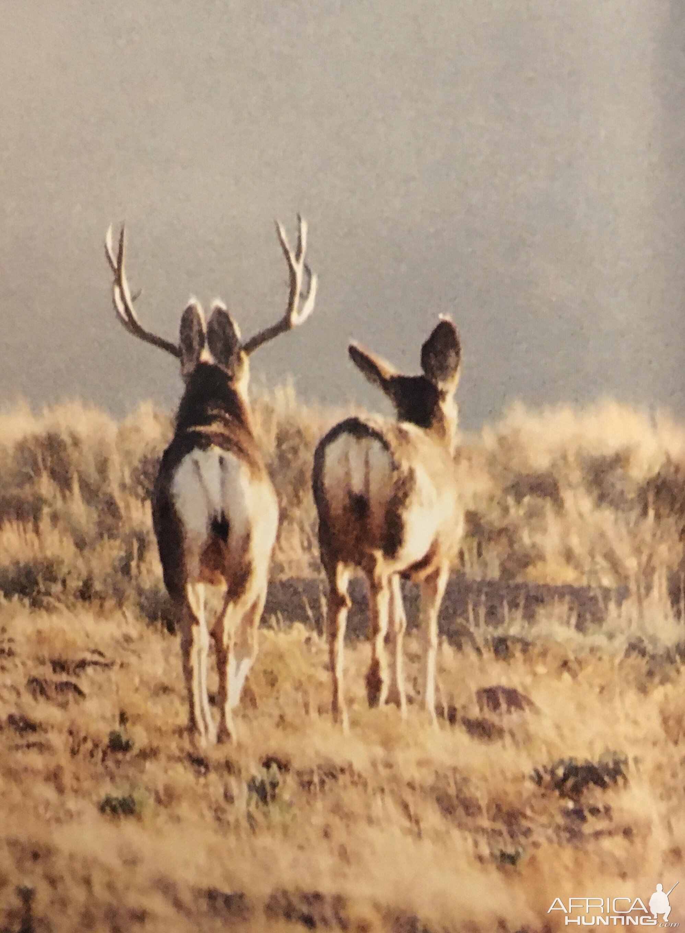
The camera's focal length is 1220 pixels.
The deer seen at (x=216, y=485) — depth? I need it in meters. 3.74 m
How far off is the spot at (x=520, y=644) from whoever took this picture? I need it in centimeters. 370 cm
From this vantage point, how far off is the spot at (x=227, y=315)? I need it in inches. 150 in
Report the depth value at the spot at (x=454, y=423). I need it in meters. 3.74 m
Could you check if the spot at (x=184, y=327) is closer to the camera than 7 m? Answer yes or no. yes
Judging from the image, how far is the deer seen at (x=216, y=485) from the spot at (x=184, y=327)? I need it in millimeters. 515 mm
